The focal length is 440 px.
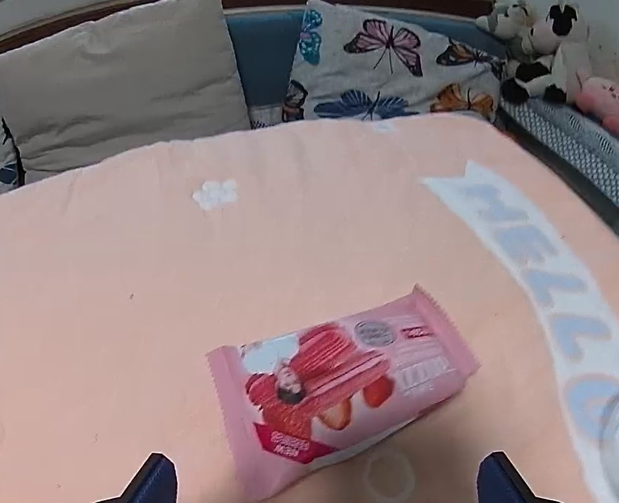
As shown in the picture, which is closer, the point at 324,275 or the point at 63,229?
the point at 324,275

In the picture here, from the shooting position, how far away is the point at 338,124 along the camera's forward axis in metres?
0.47

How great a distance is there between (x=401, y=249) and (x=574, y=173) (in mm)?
941

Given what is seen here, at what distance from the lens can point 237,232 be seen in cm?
31.6

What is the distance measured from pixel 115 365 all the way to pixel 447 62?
1.13 m

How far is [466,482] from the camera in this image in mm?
169

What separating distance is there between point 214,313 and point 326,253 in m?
0.09

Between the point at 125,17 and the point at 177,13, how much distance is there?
125mm

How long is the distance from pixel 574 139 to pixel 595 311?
0.93 metres

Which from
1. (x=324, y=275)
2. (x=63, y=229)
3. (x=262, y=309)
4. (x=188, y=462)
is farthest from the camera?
(x=63, y=229)

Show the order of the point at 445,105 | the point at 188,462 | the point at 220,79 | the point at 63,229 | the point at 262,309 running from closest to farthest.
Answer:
the point at 188,462, the point at 262,309, the point at 63,229, the point at 220,79, the point at 445,105

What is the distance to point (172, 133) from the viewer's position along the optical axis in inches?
37.53

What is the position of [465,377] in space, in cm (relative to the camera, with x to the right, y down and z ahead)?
(8.0, 6.2, 20.5)

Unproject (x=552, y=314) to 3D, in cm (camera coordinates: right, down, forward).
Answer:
(16.3, 3.6, 25.8)

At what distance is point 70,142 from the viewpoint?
2.972ft

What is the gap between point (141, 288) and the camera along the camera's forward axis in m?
0.27

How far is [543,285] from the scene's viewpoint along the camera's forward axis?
0.28 metres

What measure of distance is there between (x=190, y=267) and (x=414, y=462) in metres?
0.19

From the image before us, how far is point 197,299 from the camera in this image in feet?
0.86

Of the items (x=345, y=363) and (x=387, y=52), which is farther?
(x=387, y=52)

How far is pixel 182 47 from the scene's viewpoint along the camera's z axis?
35.55 inches

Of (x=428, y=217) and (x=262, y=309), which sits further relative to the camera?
(x=428, y=217)

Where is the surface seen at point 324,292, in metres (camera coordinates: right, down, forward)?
(0.009, 0.025, 0.266)
